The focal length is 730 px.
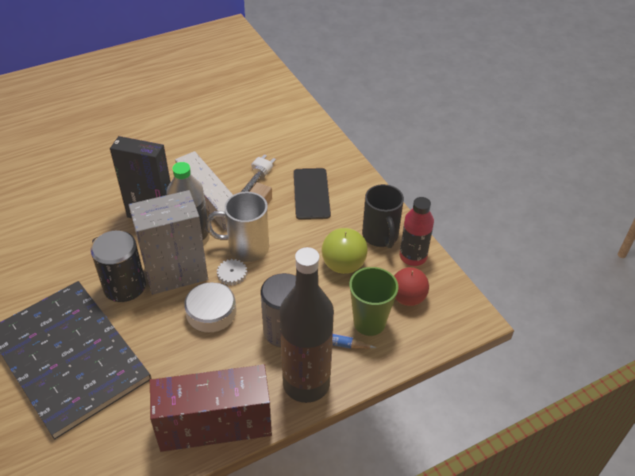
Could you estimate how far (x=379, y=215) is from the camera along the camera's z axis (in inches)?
50.70

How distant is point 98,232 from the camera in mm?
1361

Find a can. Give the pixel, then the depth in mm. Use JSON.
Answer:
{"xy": [118, 266], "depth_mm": 1179}

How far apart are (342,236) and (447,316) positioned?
22.6 cm

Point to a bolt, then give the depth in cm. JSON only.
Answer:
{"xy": [258, 174], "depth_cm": 144.9}

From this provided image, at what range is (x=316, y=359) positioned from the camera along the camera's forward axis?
1041 mm

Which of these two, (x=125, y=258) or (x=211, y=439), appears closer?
(x=211, y=439)

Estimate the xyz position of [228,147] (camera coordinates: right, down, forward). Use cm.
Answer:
(-18.8, -19.0, 153.2)

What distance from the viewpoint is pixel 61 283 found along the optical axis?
4.190 feet

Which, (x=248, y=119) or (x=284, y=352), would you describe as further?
(x=248, y=119)

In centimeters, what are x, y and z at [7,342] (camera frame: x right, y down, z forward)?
(-50.1, 16.9, 117.3)

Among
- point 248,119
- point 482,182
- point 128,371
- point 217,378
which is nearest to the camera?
point 217,378

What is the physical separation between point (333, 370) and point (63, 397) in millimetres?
419

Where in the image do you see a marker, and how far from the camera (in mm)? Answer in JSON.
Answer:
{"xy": [349, 342], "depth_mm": 1181}

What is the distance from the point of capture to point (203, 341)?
1199mm

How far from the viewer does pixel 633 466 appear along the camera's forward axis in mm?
1850

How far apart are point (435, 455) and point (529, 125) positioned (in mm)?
1444

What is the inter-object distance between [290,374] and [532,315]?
4.222ft

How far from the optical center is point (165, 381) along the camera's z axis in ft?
3.388

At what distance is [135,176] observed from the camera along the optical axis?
129.6cm
